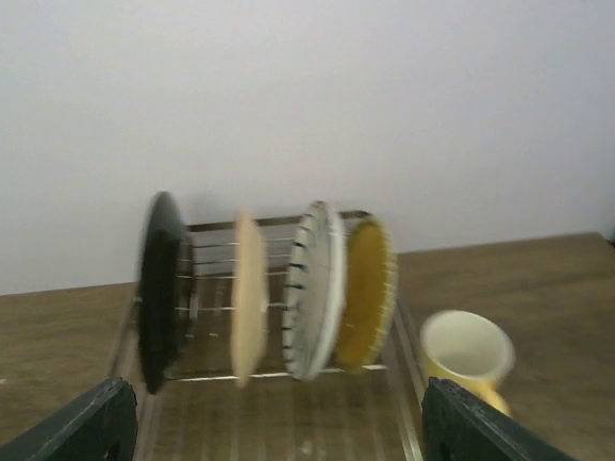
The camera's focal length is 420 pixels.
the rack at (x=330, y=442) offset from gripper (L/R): Right: 6 centimetres
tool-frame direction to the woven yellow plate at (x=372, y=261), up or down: Down
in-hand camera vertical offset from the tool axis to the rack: Down: 30 centimetres
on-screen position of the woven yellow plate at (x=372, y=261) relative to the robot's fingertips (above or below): Above
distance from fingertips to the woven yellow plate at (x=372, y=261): 36 centimetres
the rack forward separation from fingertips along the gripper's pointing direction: 25 centimetres
